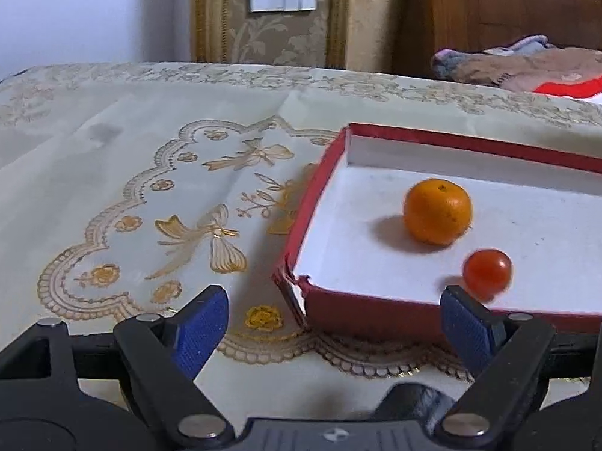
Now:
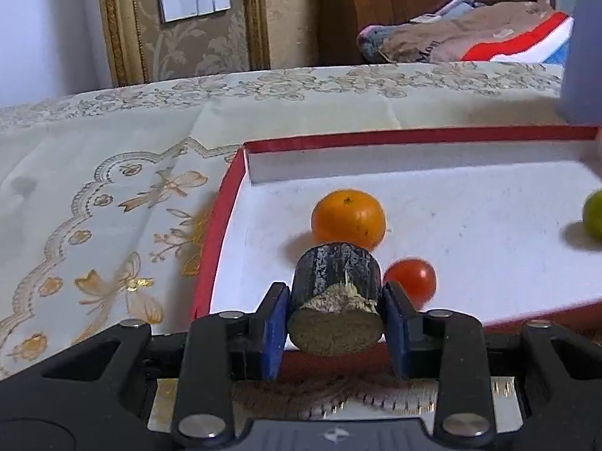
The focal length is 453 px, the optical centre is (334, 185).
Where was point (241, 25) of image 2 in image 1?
[323, 28]
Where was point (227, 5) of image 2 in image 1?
[312, 6]
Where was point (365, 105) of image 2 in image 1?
[445, 117]
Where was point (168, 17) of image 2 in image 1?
[254, 7]
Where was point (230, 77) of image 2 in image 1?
[315, 72]
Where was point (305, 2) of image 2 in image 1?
[386, 16]
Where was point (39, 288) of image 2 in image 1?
[116, 223]
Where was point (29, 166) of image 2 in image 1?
[109, 117]
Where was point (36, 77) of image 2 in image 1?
[116, 42]
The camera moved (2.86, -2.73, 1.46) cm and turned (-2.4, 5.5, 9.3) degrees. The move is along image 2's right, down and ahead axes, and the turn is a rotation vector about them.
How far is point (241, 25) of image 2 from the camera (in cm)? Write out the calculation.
In image 1: (323, 28)
Lens distortion: too large to triangulate
Estimated depth ≈ 100.8 cm
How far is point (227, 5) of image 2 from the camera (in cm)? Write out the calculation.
In image 1: (312, 6)
Lens distortion: too large to triangulate
Estimated depth ≈ 95.1 cm
